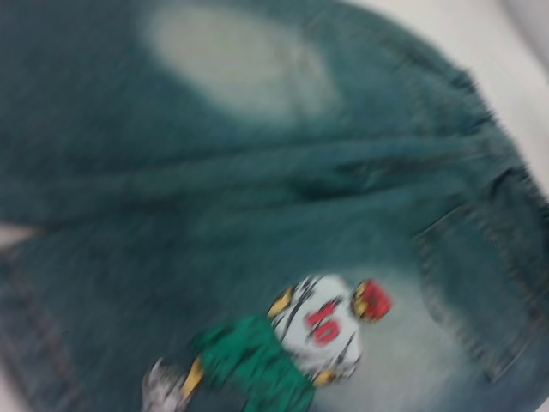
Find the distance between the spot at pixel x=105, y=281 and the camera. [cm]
Looks like 23.3 centimeters.
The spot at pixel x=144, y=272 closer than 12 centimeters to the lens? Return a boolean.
false
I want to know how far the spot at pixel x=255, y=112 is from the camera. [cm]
It's about 33.9 centimeters away.
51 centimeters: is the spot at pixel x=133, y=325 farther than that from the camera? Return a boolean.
false
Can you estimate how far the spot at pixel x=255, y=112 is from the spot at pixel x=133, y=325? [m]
Straight line: 0.165 meters.
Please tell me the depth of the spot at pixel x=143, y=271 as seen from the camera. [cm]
I'd say 24.6 centimeters.
